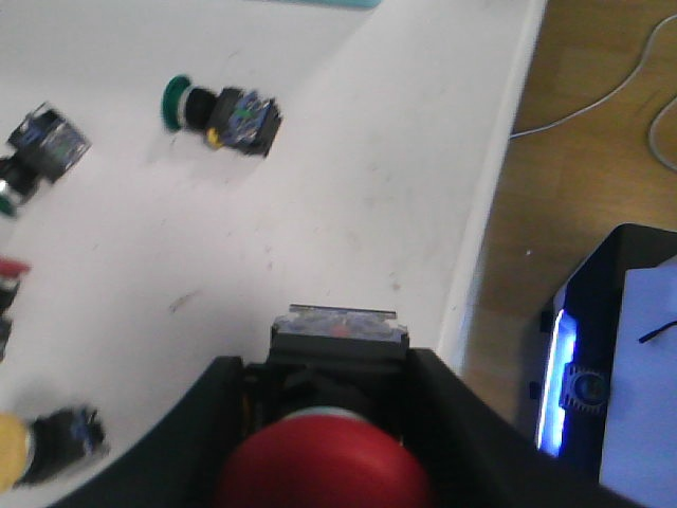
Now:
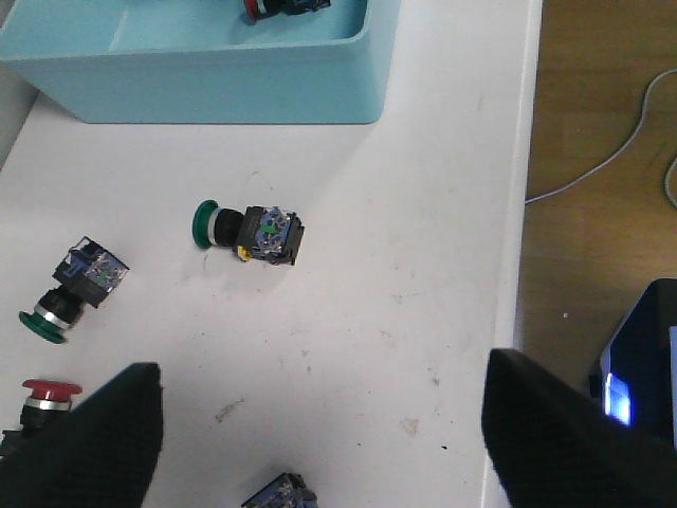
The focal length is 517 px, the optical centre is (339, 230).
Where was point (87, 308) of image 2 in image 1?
[43, 182]
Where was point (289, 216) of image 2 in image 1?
[267, 102]
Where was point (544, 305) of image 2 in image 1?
[511, 239]
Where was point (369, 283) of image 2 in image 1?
[342, 185]
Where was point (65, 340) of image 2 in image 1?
[17, 214]
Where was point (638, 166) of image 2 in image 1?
[627, 112]
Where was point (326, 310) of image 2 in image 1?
[294, 208]
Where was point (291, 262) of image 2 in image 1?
[264, 155]
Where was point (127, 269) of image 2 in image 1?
[88, 144]
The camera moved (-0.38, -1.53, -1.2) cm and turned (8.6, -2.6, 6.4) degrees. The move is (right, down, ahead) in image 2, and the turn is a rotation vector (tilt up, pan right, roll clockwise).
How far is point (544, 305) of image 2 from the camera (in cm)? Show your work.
Match in image 1: (511, 239)
Lens distortion: small
With the camera's turn undone = (511, 239) rotated by (-8.6, 2.6, -6.4) degrees = (544, 297)
Shift in y = 297 - 305 = -8 px, too small to triangulate
Depth ≈ 105.2 cm
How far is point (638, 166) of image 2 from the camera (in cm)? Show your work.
Match in image 1: (627, 112)
Lens distortion: small
With the camera's turn undone = (627, 112) rotated by (-8.6, 2.6, -6.4) degrees = (639, 157)
Shift in y = 157 - 166 = -9 px, too small to triangulate
Depth ≈ 111.0 cm
